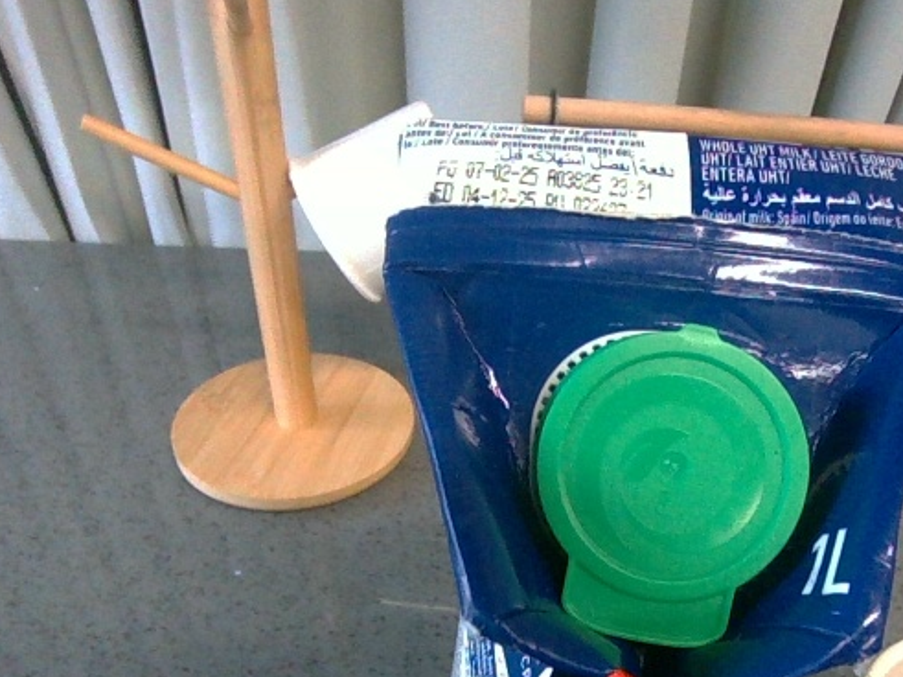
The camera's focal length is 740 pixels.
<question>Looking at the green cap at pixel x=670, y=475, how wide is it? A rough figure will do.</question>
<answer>Approximately 3 cm.</answer>
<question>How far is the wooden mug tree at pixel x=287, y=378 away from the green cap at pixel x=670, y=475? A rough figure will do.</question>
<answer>I get 34 cm.</answer>
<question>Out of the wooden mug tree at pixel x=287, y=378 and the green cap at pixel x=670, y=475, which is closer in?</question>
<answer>The green cap is in front.</answer>
